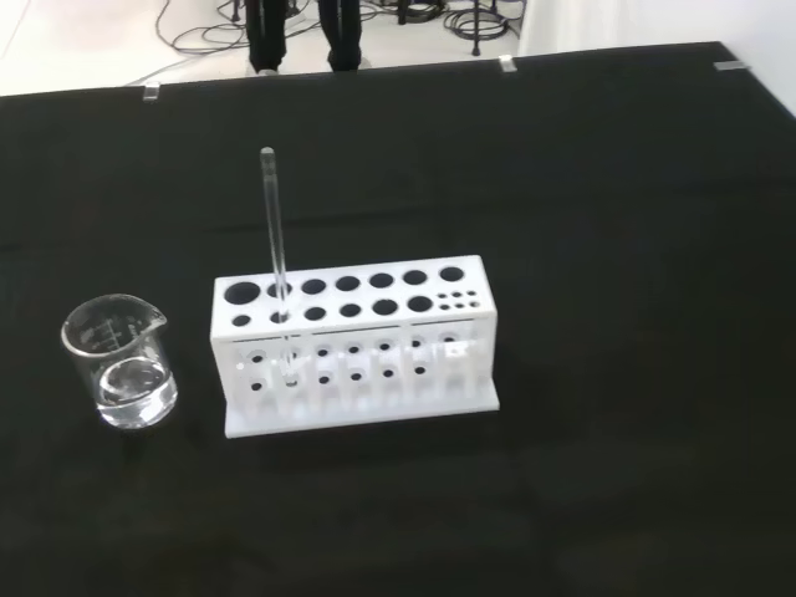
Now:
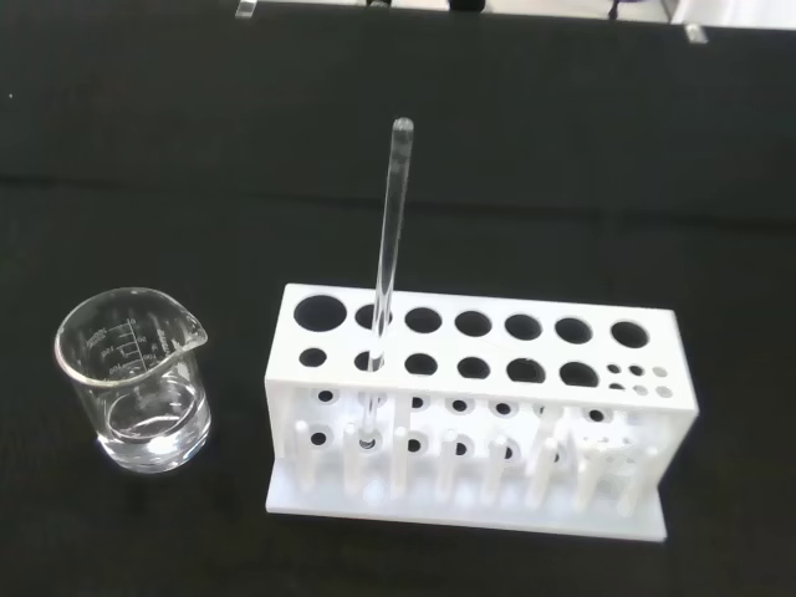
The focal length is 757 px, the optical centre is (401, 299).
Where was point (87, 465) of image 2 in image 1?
[91, 431]
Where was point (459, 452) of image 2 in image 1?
[356, 378]
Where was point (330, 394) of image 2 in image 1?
[260, 357]
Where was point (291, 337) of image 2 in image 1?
[224, 310]
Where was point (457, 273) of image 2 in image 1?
[343, 263]
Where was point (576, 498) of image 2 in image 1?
[437, 390]
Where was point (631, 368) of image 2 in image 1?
[453, 294]
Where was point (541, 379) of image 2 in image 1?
[395, 310]
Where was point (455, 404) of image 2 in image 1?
[351, 350]
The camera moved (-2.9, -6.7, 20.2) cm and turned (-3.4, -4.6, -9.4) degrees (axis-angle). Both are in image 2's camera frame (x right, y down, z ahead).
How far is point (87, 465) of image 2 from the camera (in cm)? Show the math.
In image 1: (91, 431)
Lens distortion: small
Corrected for the turn = (91, 431) rotated by (3.4, 4.6, 9.4) degrees = (148, 337)
Shift in y = 337 - 465 = -128 px
Pixels from centre = 337 - 299 = 38 px
Depth = (focal length · move down - pixels from centre · move ahead) / shift = (757 · (-6.7) - 38 · 20.2) / (-128) = (-5071.9 - 767.6) / (-128) = -5839.5 / (-128) = 45.6 cm
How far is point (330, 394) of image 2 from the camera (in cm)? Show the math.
In image 1: (260, 357)
Lens distortion: small
Corrected for the turn = (260, 357) rotated by (3.4, 4.6, 9.4) degrees = (318, 293)
Shift in y = 293 - 394 = -101 px
Pixels from centre = 293 - 299 = -6 px
Depth = (focal length · move down - pixels from centre · move ahead) / shift = (757 · (-6.7) - (-6) · 20.2) / (-101) = (-5071.9 - (-121.2)) / (-101) = -4950.7 / (-101) = 49.0 cm
